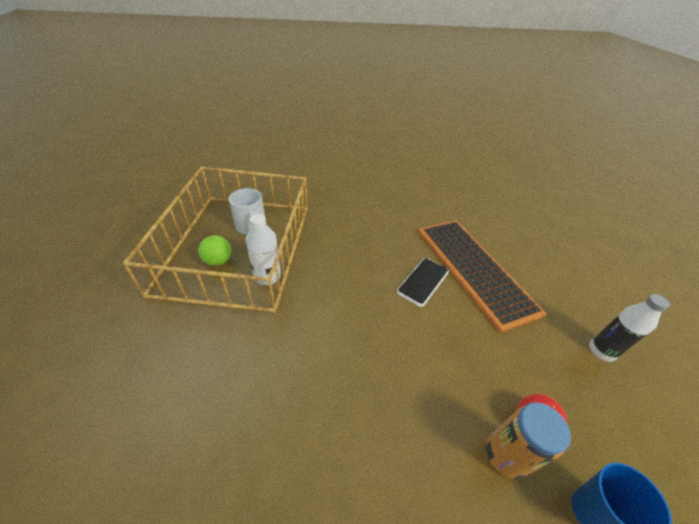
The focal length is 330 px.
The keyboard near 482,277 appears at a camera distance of 0.822 m.
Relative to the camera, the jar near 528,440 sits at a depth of 0.449 m.
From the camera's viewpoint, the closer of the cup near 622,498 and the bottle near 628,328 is the cup.
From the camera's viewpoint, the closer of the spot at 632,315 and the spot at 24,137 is the spot at 632,315.
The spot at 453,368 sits 0.659 m from the camera.
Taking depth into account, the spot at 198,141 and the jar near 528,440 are 1.333 m apart.
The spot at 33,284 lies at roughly 0.744 m from the camera.
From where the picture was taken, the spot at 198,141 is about 1.252 m away.
